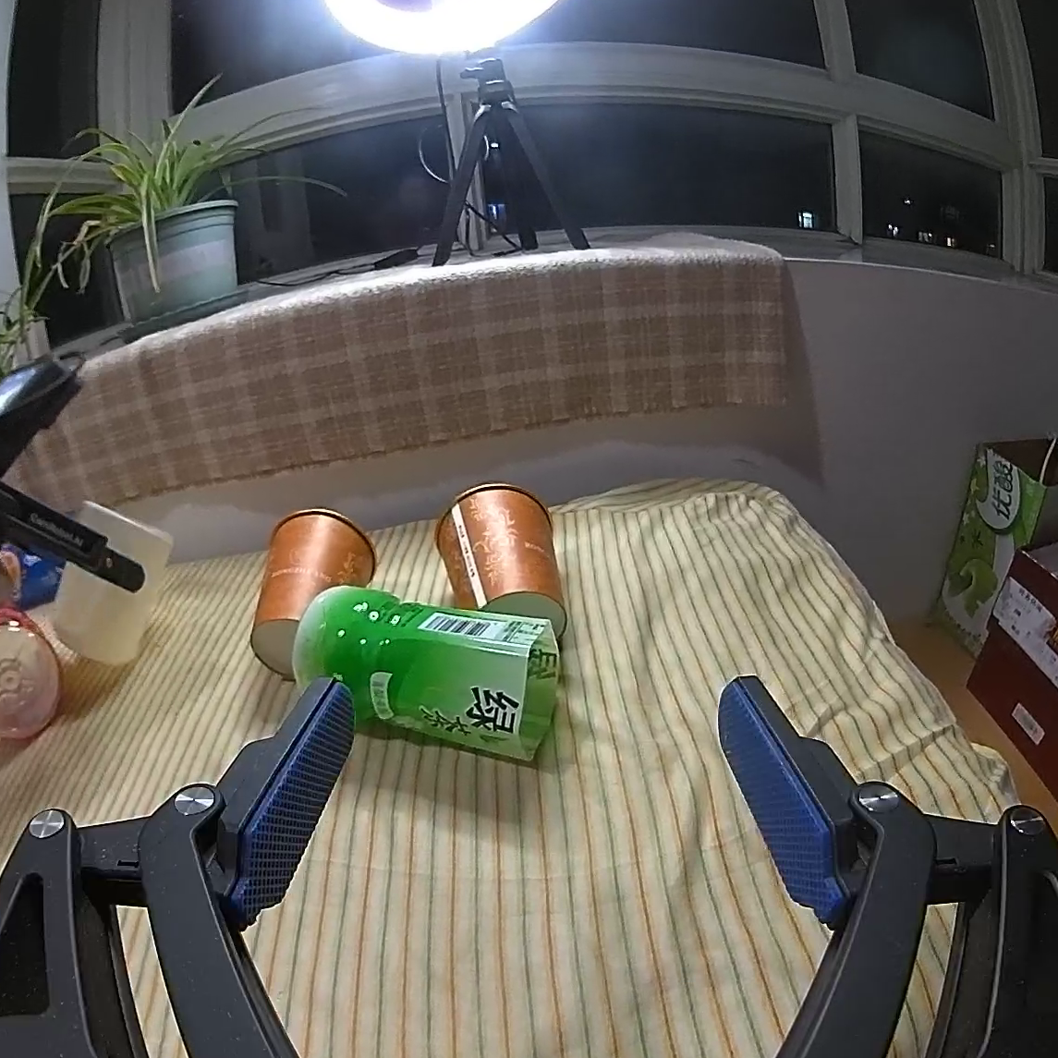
(1) Within the frame, could more equal-width items be lined up side by side to the right of the white plastic cup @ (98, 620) than to its left?
Solution: yes
(2) Which would survive longer if the image were gradually cropped from the left: the white plastic cup or the green bottle @ (468, 678)?
Solution: the green bottle
